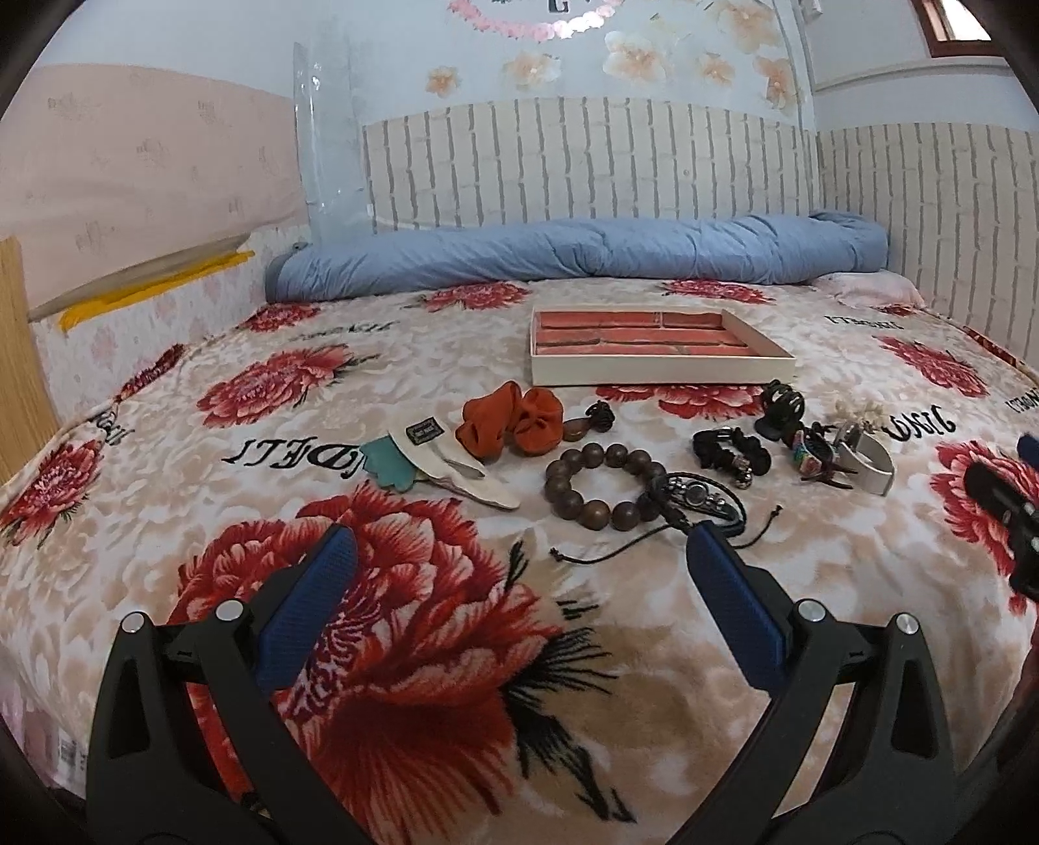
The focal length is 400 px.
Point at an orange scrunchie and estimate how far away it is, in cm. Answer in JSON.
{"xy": [532, 415], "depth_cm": 31.5}
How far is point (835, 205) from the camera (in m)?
1.08
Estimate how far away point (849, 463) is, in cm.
24.7
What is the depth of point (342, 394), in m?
0.46
